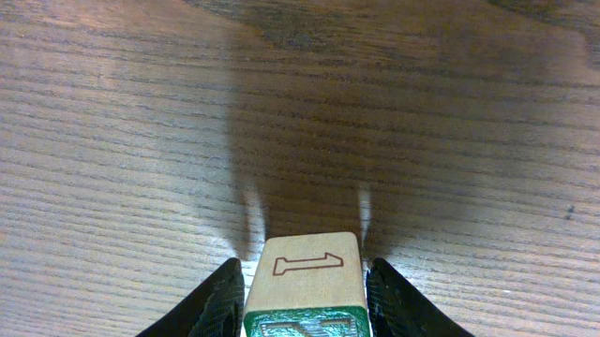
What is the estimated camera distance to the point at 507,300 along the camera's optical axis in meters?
0.102

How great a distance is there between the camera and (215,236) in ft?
0.329

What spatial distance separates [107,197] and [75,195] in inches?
0.43

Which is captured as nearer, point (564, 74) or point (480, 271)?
point (564, 74)

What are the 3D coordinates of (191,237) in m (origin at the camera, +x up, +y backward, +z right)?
(-0.023, -0.101, -0.037)

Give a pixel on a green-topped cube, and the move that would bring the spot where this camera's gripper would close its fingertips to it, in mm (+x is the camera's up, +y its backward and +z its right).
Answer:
(305, 275), offset (5, 14, 2)

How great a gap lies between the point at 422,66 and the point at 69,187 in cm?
11.2

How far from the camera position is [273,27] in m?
0.076

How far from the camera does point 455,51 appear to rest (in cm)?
7.6

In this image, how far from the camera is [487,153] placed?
8.4 centimetres

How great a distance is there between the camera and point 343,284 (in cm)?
7.7

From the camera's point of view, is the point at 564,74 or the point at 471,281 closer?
the point at 564,74

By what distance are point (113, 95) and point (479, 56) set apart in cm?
9.8

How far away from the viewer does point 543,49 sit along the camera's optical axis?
74mm

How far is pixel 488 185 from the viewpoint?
88 mm

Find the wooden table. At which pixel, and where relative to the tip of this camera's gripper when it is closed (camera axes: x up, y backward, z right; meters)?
(141, 122), offset (0.047, 0.008, -0.046)

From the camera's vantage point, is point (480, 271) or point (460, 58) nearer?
point (460, 58)

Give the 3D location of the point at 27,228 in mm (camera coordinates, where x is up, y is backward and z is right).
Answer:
(-21, -104, -95)

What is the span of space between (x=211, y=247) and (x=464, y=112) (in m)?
0.087
